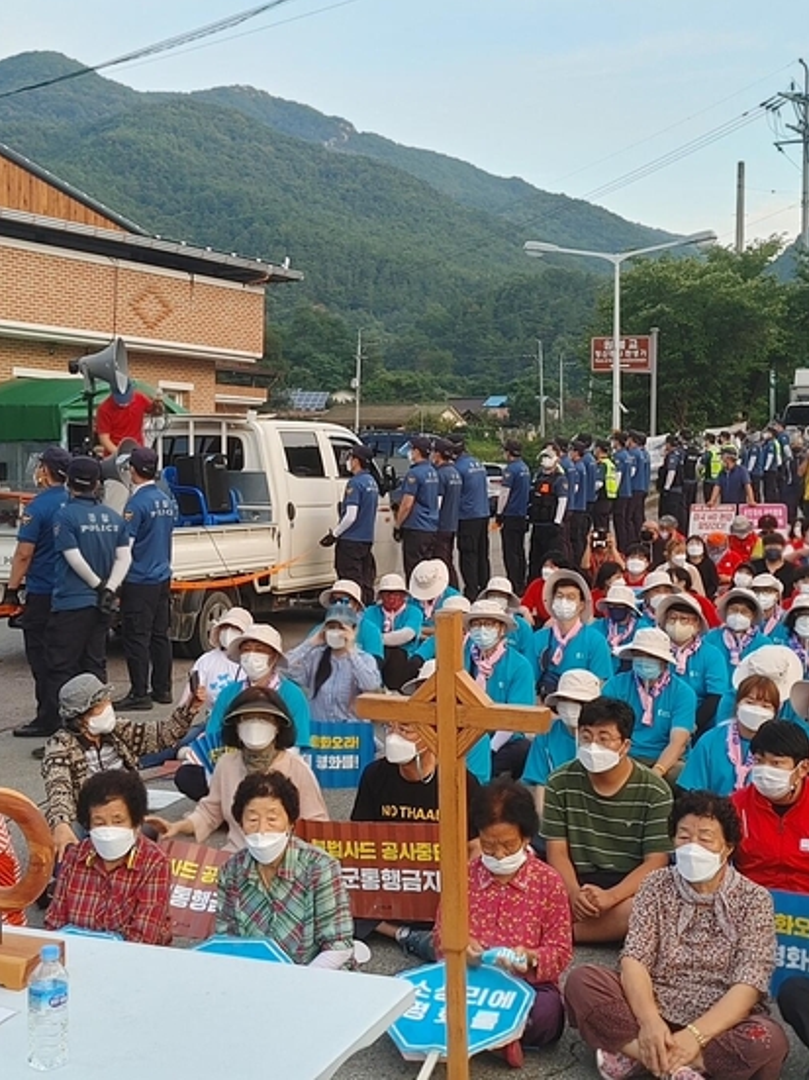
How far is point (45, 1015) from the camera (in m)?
3.119
